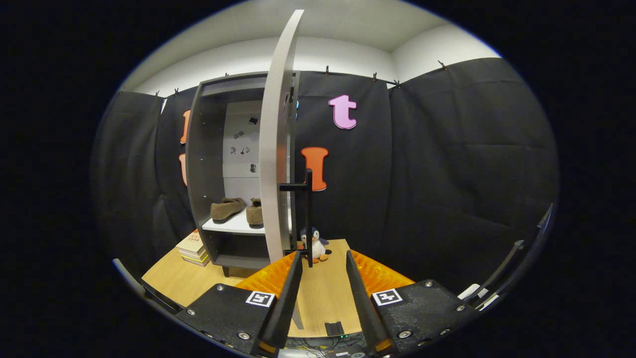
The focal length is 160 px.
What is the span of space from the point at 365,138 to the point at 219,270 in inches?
45.56

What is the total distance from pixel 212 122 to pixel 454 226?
1283 millimetres

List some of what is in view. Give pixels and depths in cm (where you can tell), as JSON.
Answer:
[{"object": "black bar handle", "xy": [308, 218]}, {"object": "small penguin plush", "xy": [314, 243]}, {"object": "grey shoe cabinet", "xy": [203, 163], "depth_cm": 51.0}, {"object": "wooden table", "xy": [174, 279]}, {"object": "white shelf", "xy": [234, 226], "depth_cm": 50.5}]

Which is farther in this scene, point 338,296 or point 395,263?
point 395,263

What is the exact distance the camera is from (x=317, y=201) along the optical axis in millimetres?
972

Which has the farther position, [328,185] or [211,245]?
[328,185]

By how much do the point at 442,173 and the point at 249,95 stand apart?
3.308 ft

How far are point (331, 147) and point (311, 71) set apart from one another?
2.014 ft

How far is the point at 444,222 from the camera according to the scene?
26.53 inches

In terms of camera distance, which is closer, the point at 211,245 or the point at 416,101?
the point at 211,245

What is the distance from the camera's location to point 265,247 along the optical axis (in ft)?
2.25

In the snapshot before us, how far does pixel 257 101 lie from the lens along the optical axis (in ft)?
2.10

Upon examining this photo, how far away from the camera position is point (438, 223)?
0.71 meters

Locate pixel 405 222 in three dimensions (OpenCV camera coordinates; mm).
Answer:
(534, 268, 926)

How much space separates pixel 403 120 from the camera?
88.5cm

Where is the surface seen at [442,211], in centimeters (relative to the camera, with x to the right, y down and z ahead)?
(64.8, 15.8, 69.2)

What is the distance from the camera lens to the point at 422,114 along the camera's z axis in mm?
747

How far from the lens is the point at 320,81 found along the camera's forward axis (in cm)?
82.6
